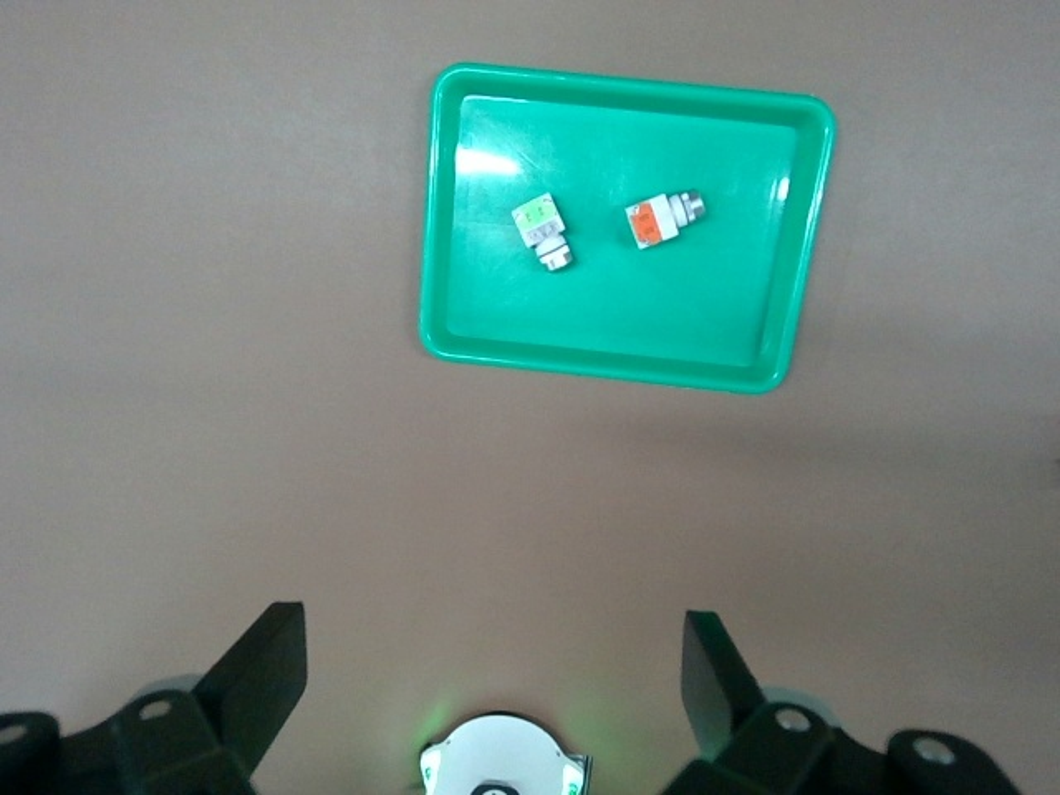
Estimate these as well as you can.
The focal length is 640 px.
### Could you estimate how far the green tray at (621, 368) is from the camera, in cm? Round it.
59 cm

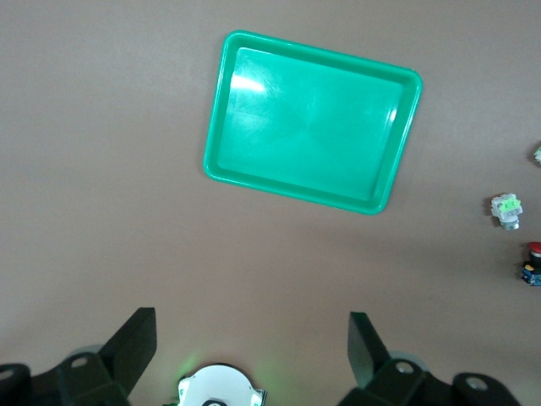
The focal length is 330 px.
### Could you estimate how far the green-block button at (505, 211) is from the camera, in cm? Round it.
58 cm

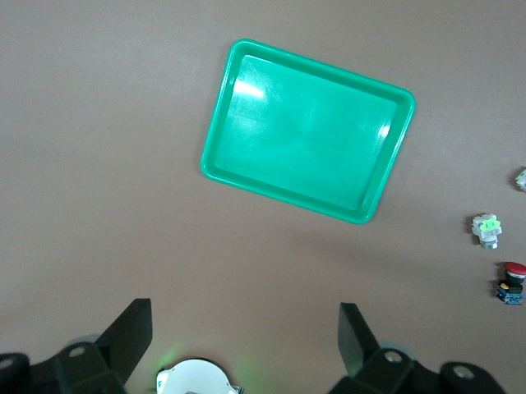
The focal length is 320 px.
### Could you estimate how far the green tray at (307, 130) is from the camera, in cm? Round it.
59 cm

